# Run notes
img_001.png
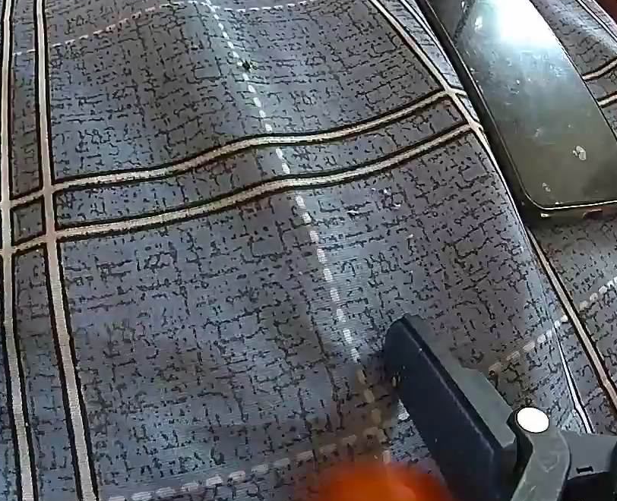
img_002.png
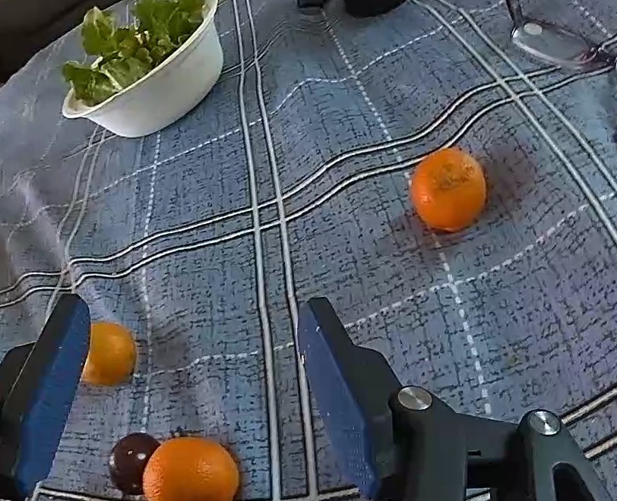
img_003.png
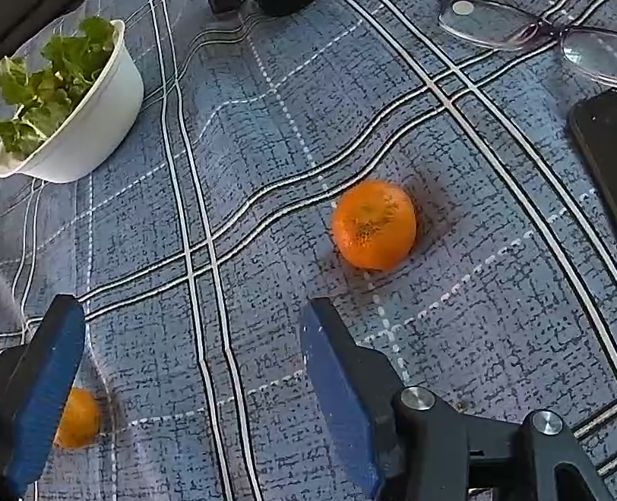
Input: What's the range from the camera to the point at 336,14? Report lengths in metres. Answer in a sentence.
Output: I'd estimate 0.263 meters.
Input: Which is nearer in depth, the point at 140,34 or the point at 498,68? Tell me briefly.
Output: Closer: the point at 498,68
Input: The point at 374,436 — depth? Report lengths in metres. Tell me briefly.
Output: Maybe 0.081 meters.
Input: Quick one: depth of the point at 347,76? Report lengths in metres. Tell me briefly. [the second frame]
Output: 0.283 meters, roughly.
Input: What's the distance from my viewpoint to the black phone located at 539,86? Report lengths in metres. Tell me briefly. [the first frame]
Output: 0.179 meters from the camera.
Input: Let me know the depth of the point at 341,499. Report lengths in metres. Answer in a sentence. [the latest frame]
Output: Its depth is about 0.158 meters.
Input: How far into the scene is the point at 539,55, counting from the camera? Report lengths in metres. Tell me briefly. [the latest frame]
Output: Close to 0.186 meters.
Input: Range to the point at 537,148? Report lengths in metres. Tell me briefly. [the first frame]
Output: Depth: 0.162 meters.
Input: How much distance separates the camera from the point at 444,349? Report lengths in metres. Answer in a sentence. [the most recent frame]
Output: Its depth is about 0.166 meters.
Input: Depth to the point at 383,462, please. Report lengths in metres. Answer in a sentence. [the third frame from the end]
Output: It's 0.107 meters away.
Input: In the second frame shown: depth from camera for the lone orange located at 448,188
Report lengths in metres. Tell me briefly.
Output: Depth: 0.186 meters.
